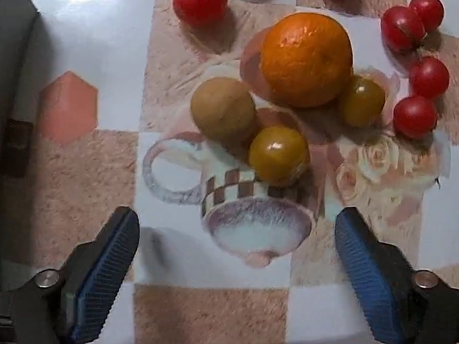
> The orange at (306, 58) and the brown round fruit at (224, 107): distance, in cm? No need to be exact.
3 cm
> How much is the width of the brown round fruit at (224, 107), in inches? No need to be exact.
1 in
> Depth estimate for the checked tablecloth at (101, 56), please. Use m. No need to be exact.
0.14 m
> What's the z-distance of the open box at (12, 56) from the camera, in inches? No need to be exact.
5 in
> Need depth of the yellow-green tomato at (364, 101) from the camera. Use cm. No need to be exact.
13 cm
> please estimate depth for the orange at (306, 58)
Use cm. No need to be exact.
11 cm
